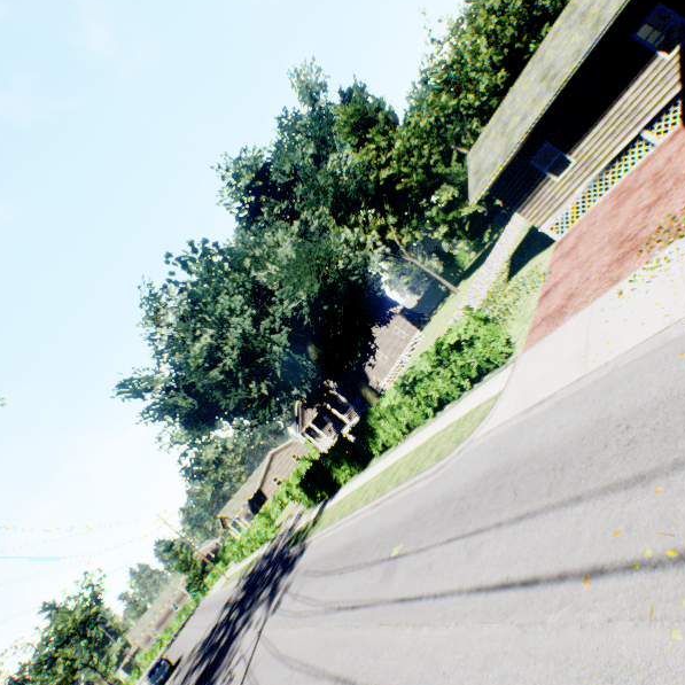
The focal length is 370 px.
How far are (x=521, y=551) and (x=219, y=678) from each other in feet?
58.6

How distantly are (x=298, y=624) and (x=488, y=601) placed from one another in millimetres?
9380

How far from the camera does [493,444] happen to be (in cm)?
899

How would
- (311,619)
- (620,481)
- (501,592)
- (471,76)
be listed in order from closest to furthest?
(620,481)
(501,592)
(311,619)
(471,76)

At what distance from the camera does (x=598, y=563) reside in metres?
4.48

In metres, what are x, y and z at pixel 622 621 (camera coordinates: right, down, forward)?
(2.87, 2.85, 3.82)

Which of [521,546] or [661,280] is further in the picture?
[661,280]

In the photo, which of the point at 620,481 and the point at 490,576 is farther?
the point at 490,576

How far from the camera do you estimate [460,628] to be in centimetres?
576

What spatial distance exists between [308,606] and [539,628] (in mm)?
10590

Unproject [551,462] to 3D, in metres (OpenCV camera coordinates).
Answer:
(3.72, 2.13, 6.57)

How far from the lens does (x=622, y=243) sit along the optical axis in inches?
421

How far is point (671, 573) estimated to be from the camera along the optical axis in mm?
3722

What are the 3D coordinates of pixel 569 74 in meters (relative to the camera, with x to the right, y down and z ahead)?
(8.54, -10.10, 13.57)

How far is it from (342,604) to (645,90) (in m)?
20.7

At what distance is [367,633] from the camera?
8.08 metres

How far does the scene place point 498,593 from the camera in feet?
18.2

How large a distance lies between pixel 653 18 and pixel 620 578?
28002 millimetres

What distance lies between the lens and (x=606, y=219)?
537 inches

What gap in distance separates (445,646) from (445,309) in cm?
4213

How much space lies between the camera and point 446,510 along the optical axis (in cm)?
879

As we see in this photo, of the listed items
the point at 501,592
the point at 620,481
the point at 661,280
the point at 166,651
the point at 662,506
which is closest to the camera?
the point at 662,506

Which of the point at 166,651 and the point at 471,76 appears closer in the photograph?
the point at 471,76
